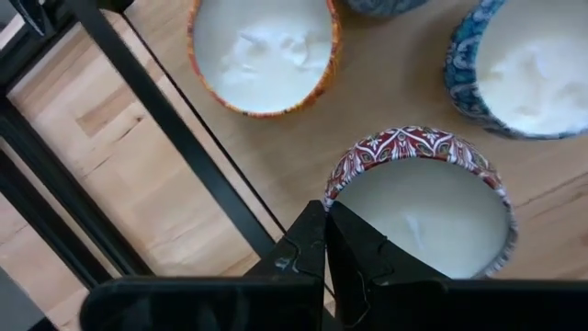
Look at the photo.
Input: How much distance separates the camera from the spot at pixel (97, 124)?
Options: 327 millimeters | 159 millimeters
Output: 327 millimeters
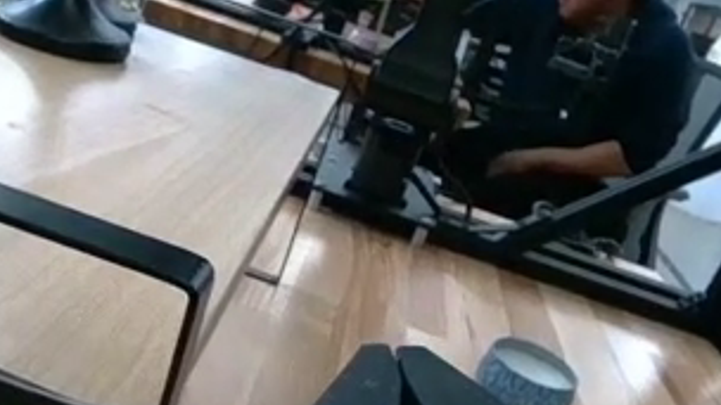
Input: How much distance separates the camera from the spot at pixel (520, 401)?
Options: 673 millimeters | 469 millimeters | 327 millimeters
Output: 469 millimeters
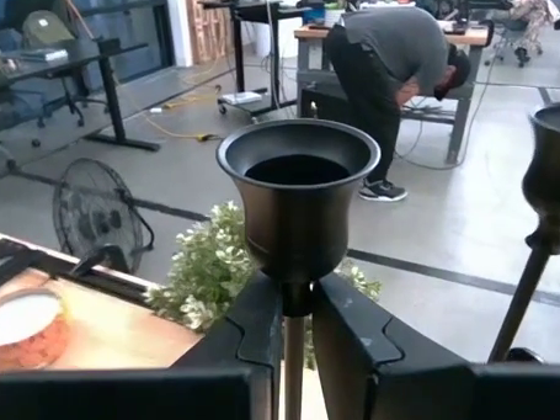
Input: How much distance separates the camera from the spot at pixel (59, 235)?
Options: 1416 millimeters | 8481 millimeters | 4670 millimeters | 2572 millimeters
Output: 1416 millimeters
